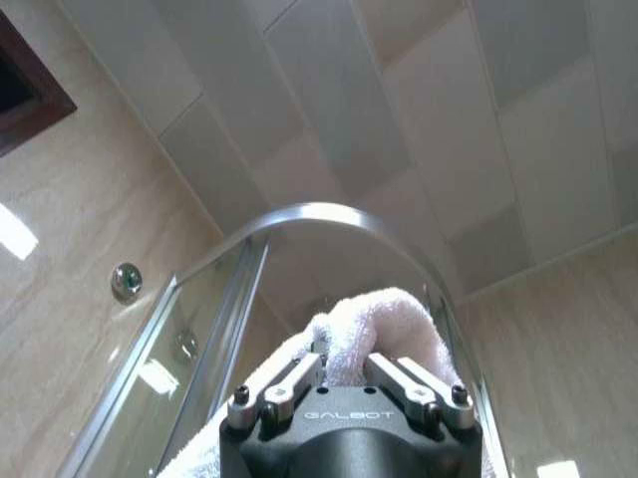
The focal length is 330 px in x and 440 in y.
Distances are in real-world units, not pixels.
distance between the spot at pixel (x=560, y=426) and the spot at pixel (x=289, y=96) ... 1.239 m
the spot at pixel (x=126, y=268) distance from lens ... 1.056 m
closer to camera (the spot at pixel (x=560, y=426) vs the spot at pixel (x=489, y=185)) ... the spot at pixel (x=560, y=426)
the spot at pixel (x=576, y=93) camera depth ... 1.086 m
camera-nearest of the spot at pixel (x=289, y=96) and the spot at pixel (x=33, y=454) ... the spot at pixel (x=33, y=454)
camera depth of the spot at pixel (x=284, y=323) ... 1.736 m
real distance the spot at pixel (x=126, y=268) to the spot at pixel (x=284, y=323) ... 0.849 m
Euclidean the spot at pixel (x=489, y=185)–the spot at pixel (x=576, y=93) ... 0.341 m
